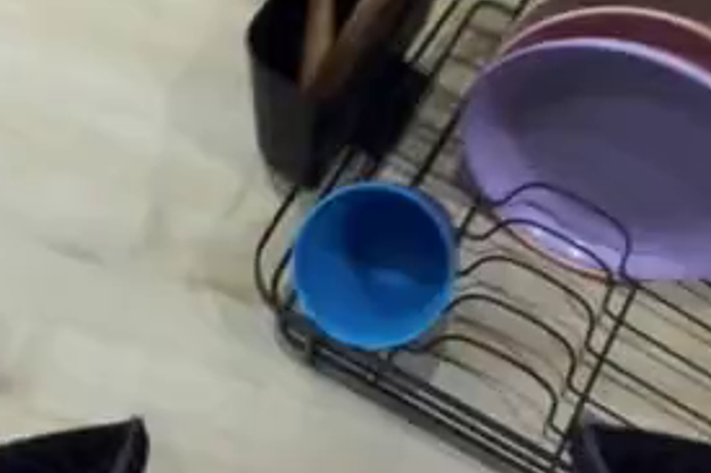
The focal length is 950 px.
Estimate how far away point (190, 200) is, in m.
0.564
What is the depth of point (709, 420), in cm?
56.7
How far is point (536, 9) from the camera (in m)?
0.492
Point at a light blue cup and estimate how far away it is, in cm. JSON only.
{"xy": [373, 262], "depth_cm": 48.4}
